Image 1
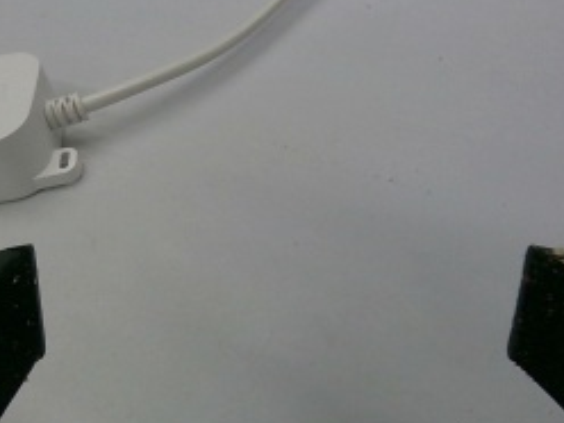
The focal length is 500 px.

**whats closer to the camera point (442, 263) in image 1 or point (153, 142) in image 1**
point (442, 263) in image 1

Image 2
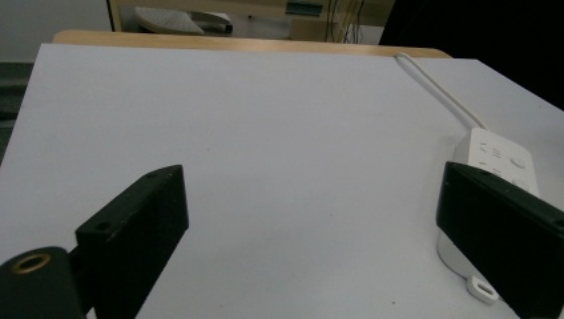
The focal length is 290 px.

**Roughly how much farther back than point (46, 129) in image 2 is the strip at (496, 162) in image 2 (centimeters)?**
4.8

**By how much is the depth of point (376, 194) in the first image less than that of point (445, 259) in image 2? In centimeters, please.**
3.2

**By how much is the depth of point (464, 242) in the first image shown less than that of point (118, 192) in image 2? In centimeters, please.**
3.8

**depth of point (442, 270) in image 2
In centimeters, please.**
22.2

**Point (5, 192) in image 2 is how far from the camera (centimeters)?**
19.8

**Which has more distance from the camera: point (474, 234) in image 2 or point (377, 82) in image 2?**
point (377, 82) in image 2

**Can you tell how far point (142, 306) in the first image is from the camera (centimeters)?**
16.2

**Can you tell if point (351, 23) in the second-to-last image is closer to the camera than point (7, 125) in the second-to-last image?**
no

